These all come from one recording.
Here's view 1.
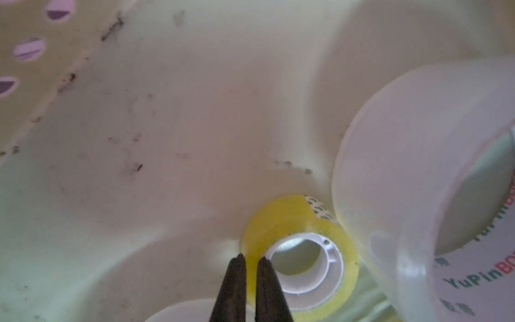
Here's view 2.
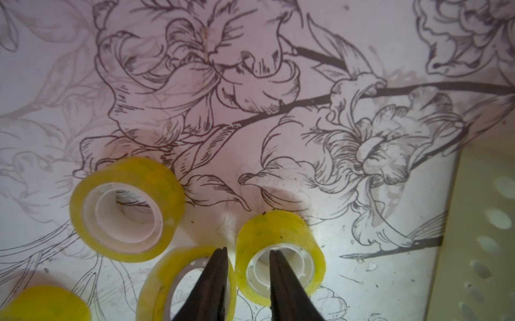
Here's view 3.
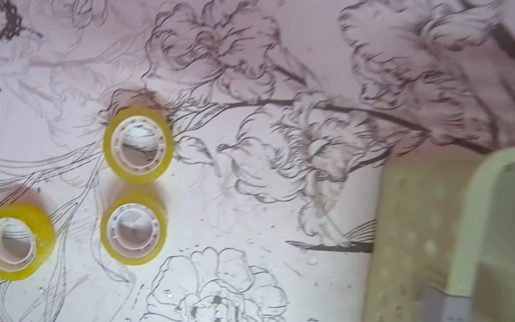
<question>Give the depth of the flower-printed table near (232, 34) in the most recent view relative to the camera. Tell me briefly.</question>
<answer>I'd estimate 210 millimeters.</answer>
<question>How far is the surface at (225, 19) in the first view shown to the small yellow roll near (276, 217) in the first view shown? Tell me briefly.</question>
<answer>~75 millimeters</answer>
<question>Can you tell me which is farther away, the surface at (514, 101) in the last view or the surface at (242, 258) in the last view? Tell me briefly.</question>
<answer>My answer is the surface at (514, 101) in the last view.</answer>
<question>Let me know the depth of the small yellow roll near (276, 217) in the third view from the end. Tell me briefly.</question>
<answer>Around 96 millimeters.</answer>
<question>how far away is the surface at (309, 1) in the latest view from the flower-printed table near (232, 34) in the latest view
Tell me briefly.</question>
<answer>~54 millimeters</answer>
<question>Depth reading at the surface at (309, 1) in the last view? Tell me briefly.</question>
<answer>Somewhere near 221 millimeters.</answer>
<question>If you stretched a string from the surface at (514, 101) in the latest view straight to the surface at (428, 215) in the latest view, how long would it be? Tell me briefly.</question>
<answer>~122 millimeters</answer>
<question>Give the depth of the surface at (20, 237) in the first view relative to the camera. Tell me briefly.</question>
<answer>I'd estimate 100 millimeters.</answer>
